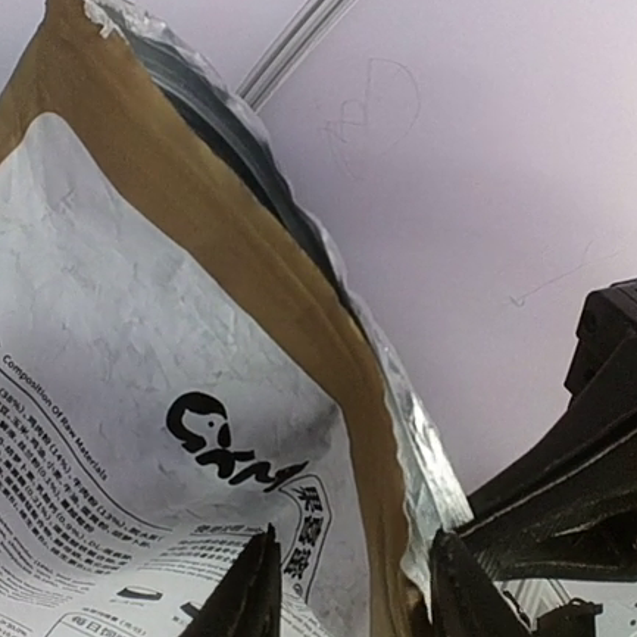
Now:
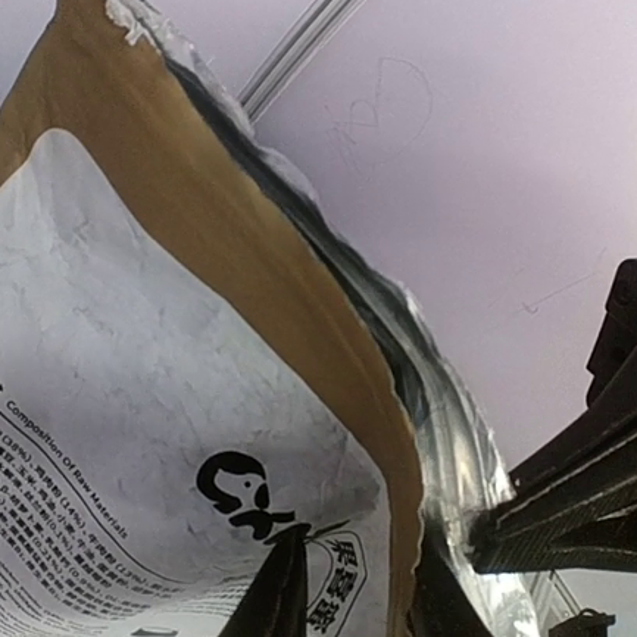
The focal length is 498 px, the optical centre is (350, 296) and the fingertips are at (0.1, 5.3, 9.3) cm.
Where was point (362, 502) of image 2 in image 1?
[316, 440]
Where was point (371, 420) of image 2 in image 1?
[324, 353]
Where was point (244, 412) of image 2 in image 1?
[206, 355]
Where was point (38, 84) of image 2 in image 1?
[31, 76]
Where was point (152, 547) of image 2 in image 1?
[129, 488]
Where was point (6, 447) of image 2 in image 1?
[2, 400]
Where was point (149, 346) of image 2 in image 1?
[125, 298]
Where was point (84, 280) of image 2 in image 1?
[70, 242]
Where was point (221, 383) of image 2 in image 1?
[186, 328]
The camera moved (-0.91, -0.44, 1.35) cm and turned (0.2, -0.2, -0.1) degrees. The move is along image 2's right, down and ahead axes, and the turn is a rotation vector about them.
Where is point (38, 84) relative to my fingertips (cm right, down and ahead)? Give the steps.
Same point in image 1: (31, 76)
Lens distortion: too large to triangulate
Depth by eye ≈ 7.4 cm
Right of the camera ≈ -5.8 cm
Down from the camera ≈ -3.9 cm
Offset = (right, down, depth) - fingertips = (-5.8, -3.9, 7.4) - (0.1, 5.3, 9.3) = (-5.9, -9.2, -1.9) cm
Between the fingers? no
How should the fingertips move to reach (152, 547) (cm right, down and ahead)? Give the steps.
Same point in image 1: (129, 488)
Lens distortion: too large to triangulate
Depth by eye ≈ 9.9 cm
Right of the camera ≈ -4.6 cm
Down from the camera ≈ 5.8 cm
Offset = (right, down, depth) - fingertips = (-4.6, 5.8, 9.9) - (0.1, 5.3, 9.3) = (-4.7, 0.5, 0.6) cm
Between the fingers? maybe
